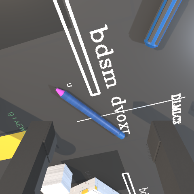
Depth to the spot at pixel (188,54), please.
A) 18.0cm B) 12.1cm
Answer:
A
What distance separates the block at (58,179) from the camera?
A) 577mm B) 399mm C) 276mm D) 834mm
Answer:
C
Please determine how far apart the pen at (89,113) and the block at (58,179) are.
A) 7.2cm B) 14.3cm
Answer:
B
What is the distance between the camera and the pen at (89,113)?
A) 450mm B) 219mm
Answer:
B
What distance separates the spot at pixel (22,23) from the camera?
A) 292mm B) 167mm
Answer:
B
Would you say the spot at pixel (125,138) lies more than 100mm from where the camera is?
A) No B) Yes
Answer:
B
